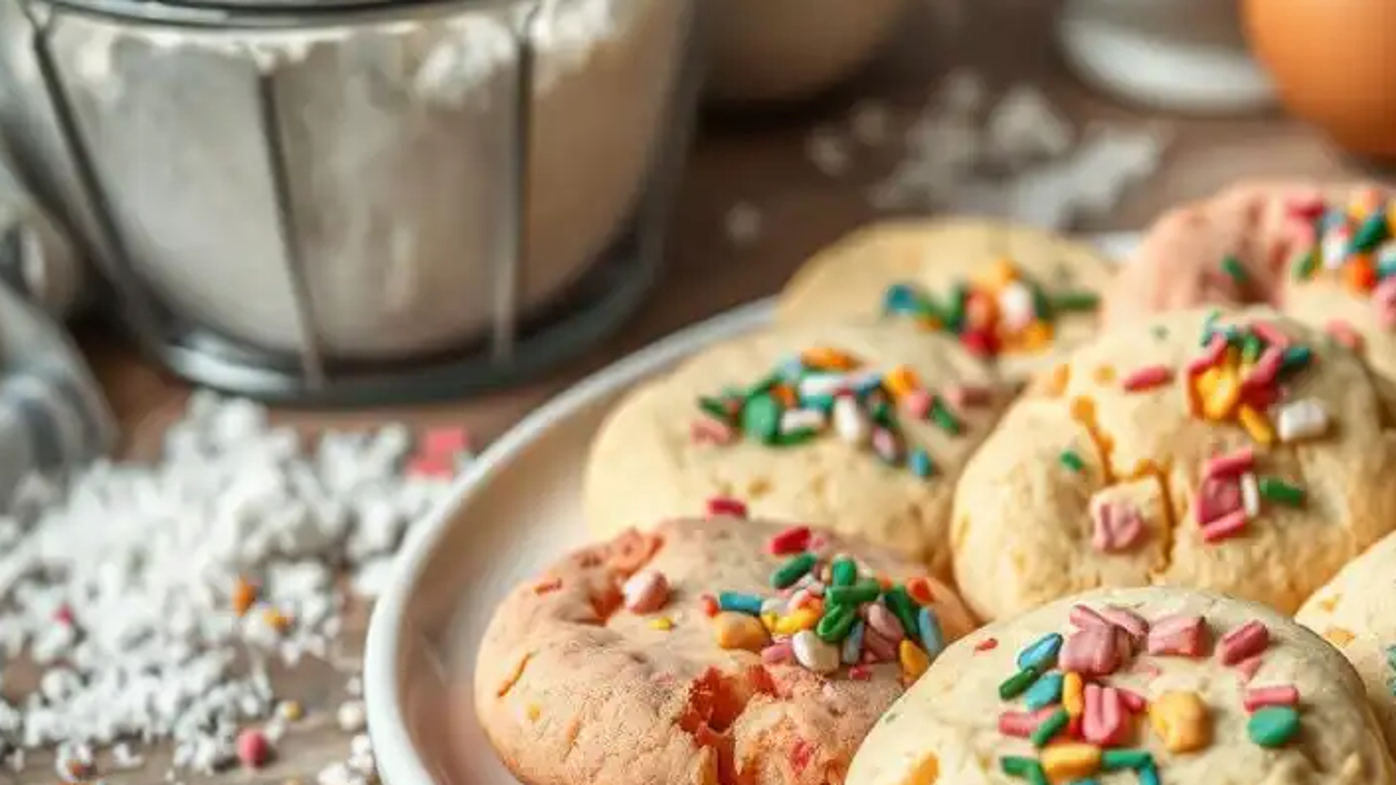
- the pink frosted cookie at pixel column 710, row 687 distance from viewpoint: 50.4cm
